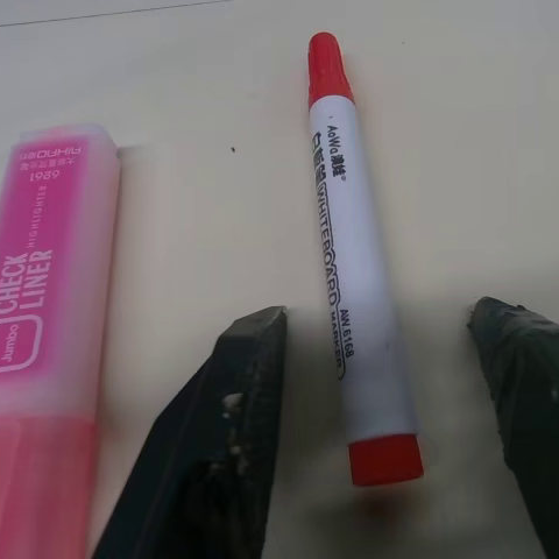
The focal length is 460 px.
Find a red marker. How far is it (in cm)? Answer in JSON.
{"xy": [358, 280], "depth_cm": 9.9}
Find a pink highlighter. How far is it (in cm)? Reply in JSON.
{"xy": [39, 326], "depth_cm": 9.3}
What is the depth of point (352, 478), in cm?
8.4
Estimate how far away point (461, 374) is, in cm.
9.9
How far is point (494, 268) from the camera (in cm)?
11.1
